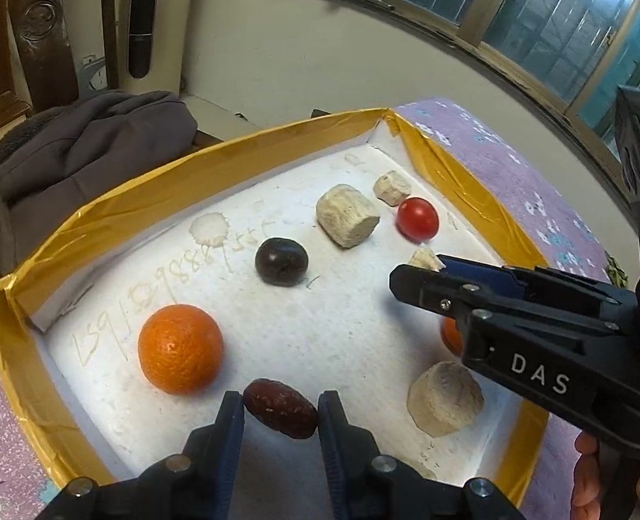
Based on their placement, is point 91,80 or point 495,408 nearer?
point 495,408

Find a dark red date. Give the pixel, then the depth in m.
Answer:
(280,415), 0.106 m

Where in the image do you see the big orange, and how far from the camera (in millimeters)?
(181, 349), 104 millimeters

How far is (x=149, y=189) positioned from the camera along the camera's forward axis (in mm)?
131

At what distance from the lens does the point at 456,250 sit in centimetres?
25.2

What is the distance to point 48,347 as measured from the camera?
0.339ft

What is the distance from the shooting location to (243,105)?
1646 millimetres

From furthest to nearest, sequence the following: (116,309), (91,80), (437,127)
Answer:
(91,80)
(437,127)
(116,309)

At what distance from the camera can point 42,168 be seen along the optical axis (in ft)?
1.245

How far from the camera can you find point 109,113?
0.549 m

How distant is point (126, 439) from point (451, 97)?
1363 millimetres

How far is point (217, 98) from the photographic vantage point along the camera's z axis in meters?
1.699

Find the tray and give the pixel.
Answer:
(16, 321)

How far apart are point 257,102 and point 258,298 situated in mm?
1688

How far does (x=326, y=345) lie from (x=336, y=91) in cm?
142.9

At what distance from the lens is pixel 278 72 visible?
1.415 m

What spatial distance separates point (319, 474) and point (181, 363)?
77 mm

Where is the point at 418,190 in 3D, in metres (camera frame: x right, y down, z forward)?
(0.088, -0.063, 0.281)

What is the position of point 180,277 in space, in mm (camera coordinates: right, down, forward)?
(-67, 7, 150)

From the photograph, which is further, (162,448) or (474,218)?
(474,218)
